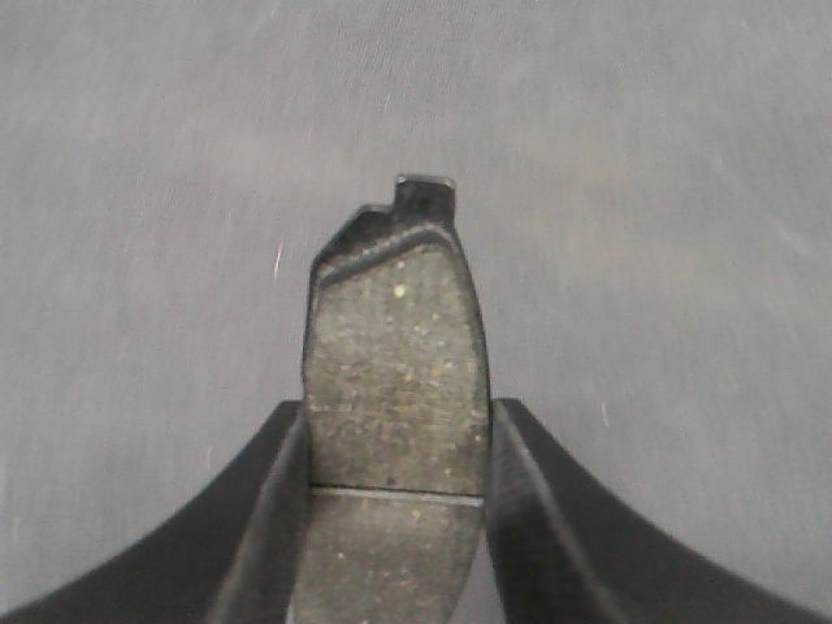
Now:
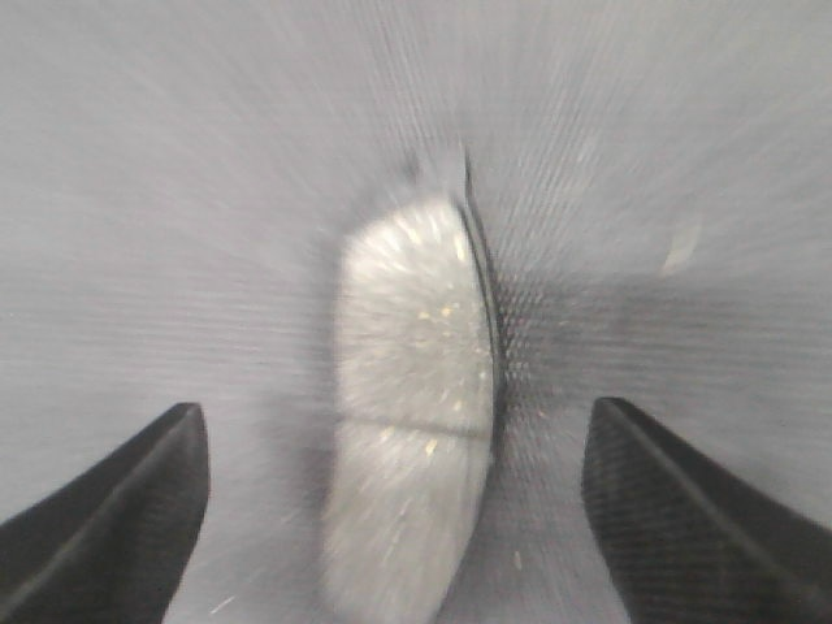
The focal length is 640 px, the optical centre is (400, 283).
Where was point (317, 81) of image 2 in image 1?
[95, 181]
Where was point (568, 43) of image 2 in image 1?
[222, 159]
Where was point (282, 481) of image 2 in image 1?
[63, 418]
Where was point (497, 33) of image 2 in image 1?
[187, 155]
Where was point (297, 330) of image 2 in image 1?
[77, 319]
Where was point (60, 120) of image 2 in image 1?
out of view
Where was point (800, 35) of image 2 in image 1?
[328, 151]
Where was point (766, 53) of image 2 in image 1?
[314, 160]
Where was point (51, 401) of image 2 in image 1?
out of view
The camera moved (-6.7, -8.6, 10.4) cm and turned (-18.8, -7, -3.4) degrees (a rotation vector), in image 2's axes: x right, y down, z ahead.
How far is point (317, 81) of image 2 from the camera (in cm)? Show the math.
In image 1: (95, 181)
Lens distortion: small
Without the rotation = (95, 181) rotated by (18.8, 7, 3.4) degrees = (171, -61)
Parallax in x = 171 - 317 = -146 px
Pixels from centre = 171 - 400 = -229 px
Depth = (focal length · move right - pixels from centre · move ahead) / parallax = (640 · (-6.7) - (-229) · 10.4) / (-146) = (-4288 - (-2381.6)) / (-146) = -1906.4 / (-146) = 13.1 cm
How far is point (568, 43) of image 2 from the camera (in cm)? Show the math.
In image 1: (222, 159)
Lens distortion: small
Without the rotation = (222, 159) rotated by (18.8, 7, 3.4) degrees = (302, -86)
Parallax in x = 302 - 568 = -266 px
Pixels from centre = 302 - 400 = -98 px
Depth = (focal length · move right - pixels from centre · move ahead) / parallax = (640 · (-6.7) - (-98) · 10.4) / (-266) = (-4288 - (-1019.2)) / (-266) = -3268.8 / (-266) = 12.3 cm
